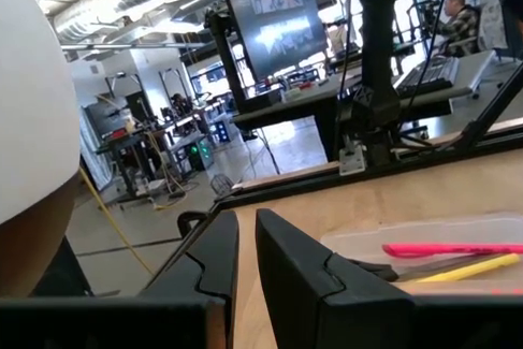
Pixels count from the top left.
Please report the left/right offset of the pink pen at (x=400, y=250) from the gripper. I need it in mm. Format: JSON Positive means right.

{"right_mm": 223}

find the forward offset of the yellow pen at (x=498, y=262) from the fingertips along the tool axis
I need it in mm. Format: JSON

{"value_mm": 209}

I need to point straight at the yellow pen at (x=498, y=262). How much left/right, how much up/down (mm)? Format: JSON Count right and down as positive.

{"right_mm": 292, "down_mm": 170}

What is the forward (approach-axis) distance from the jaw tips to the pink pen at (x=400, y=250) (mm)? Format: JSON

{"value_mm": 269}

